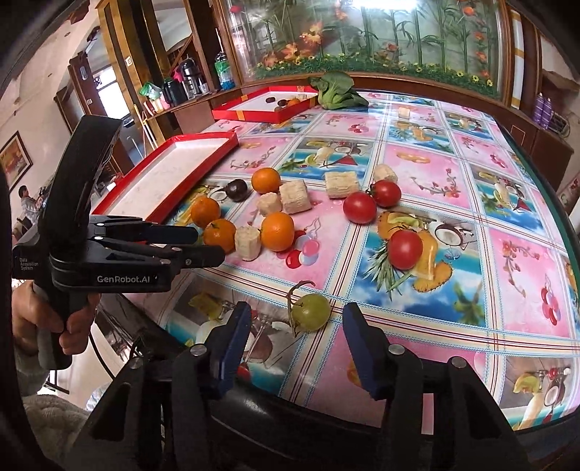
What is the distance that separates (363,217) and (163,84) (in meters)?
1.971

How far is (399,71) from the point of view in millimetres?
882

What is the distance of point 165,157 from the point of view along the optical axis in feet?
1.376

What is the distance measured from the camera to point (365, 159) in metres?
0.293

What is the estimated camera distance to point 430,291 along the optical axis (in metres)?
0.158

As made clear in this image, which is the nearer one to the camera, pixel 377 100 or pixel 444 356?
pixel 444 356

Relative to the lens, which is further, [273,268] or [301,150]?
[301,150]

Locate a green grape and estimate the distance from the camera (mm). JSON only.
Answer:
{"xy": [311, 312], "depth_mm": 143}

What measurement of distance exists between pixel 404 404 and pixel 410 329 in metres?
0.108

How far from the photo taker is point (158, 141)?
174.5 cm

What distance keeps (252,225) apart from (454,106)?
65.4 centimetres

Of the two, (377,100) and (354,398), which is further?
(377,100)

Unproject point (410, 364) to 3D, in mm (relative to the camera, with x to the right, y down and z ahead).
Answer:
(41, 42, 65)

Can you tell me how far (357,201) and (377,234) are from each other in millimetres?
37

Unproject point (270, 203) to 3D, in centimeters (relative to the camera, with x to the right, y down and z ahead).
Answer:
(-2.7, -4.8, 23.0)

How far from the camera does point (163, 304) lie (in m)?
0.189

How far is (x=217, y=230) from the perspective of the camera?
201 mm

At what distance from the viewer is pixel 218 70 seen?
43.78 inches
